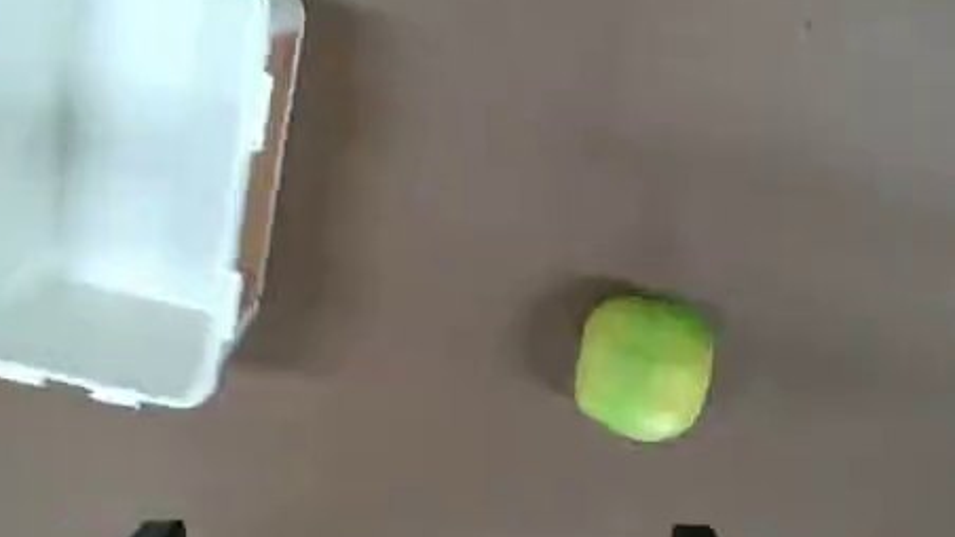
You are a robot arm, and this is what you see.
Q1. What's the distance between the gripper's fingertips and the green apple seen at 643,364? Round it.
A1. Around 0.30 m

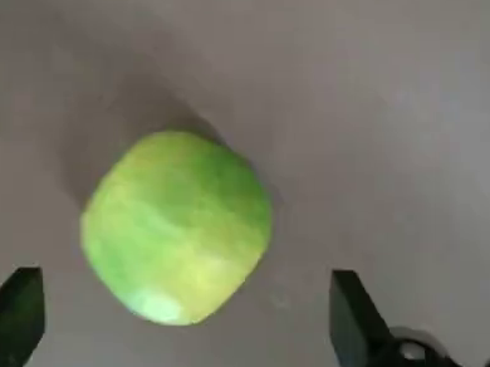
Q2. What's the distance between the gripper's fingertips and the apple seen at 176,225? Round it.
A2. Around 0.03 m

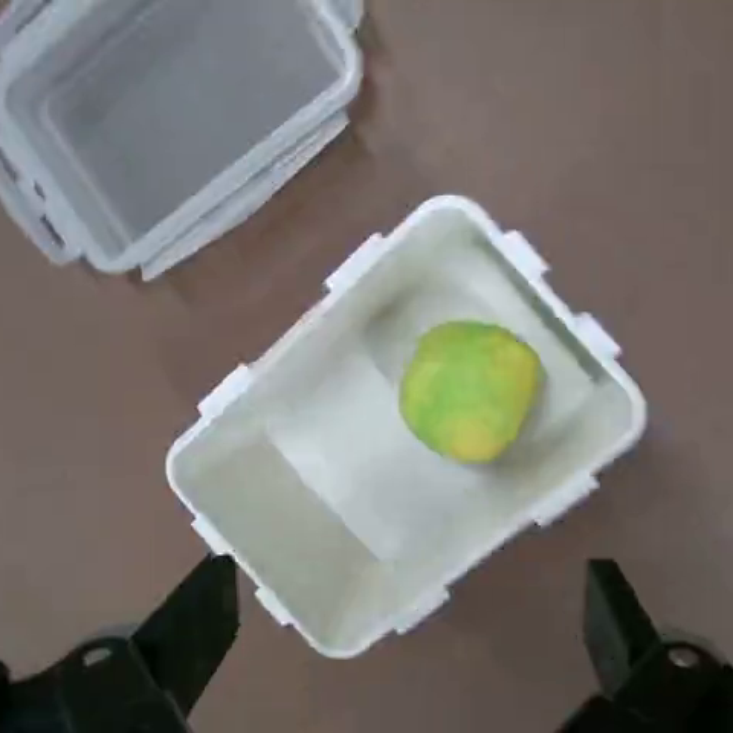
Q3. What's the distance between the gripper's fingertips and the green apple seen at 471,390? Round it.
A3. Around 0.18 m

